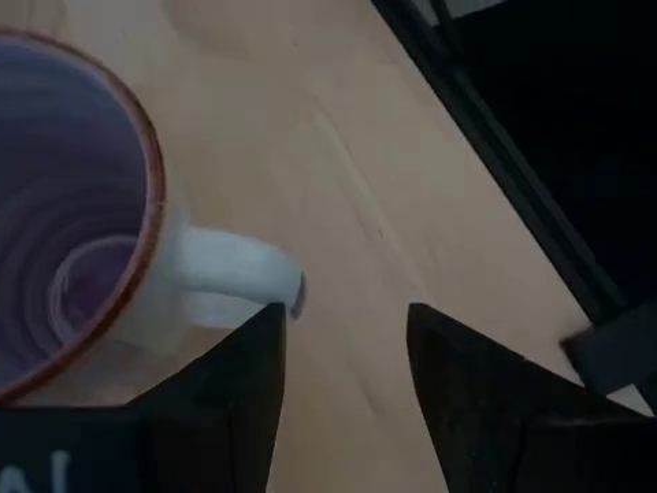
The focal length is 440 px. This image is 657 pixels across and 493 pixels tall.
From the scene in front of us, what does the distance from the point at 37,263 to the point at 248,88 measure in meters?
0.126

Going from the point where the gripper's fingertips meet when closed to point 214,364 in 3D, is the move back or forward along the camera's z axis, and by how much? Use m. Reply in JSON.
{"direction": "back", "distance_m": 0.037}

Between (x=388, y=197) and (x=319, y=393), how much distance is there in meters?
0.093

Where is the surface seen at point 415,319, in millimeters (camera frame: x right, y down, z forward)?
(20, 17, 101)

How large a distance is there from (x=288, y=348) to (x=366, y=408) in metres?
0.040

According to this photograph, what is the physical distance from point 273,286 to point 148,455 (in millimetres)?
77

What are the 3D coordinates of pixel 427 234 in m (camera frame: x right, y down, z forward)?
(0.045, -0.005, 0.205)

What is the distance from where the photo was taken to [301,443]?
0.562 ft

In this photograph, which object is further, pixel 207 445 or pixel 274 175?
pixel 274 175

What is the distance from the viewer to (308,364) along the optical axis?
0.181 meters

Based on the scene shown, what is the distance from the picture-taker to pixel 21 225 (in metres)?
0.140

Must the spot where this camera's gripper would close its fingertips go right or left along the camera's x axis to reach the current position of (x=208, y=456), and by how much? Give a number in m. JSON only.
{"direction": "left", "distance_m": 0.020}

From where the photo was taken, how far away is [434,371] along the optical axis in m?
0.089

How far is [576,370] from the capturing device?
0.191 m

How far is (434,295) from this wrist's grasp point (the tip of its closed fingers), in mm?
96

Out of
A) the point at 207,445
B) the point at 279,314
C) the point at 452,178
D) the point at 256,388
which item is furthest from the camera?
the point at 452,178

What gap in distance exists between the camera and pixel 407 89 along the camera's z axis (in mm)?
230

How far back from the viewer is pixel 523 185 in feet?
0.717

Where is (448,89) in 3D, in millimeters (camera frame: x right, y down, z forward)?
(62, -81, 231)

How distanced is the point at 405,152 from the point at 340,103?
0.042 m

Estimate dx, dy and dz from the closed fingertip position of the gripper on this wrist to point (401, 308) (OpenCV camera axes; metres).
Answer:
(0.025, 0.007, 0.083)

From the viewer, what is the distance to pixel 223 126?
0.213 meters

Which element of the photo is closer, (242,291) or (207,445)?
(207,445)

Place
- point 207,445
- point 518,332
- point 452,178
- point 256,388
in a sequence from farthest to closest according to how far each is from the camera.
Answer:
point 452,178, point 518,332, point 256,388, point 207,445

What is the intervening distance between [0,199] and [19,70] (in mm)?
47

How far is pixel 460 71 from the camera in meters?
0.235

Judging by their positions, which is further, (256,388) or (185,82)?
(185,82)
